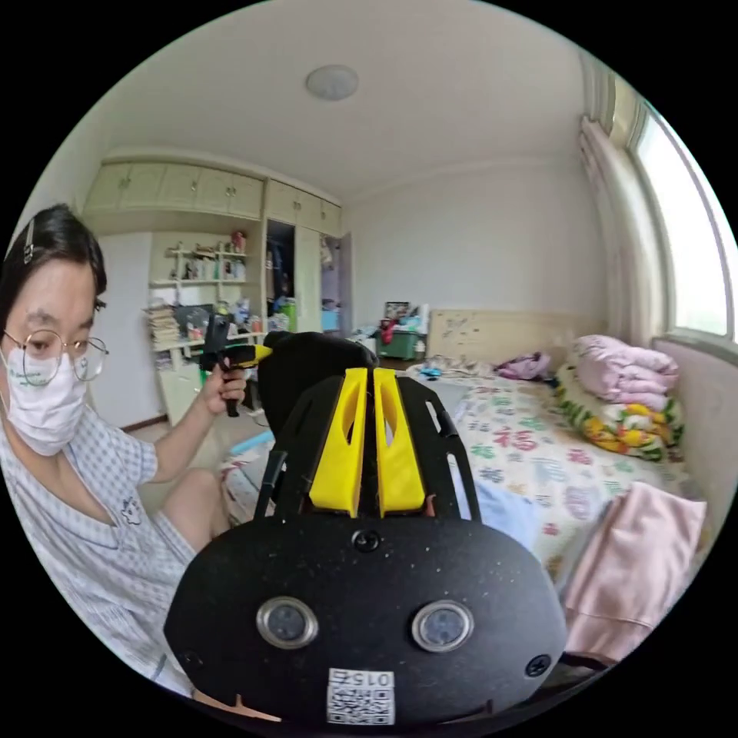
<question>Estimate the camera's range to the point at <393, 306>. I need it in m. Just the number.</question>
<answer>2.70</answer>
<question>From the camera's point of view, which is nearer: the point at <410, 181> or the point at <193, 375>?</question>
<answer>point at <193, 375></answer>
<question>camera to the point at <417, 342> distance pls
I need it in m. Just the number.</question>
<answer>2.36</answer>
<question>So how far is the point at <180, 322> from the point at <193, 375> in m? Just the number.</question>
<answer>0.60</answer>
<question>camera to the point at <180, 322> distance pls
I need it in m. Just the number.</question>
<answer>1.74</answer>
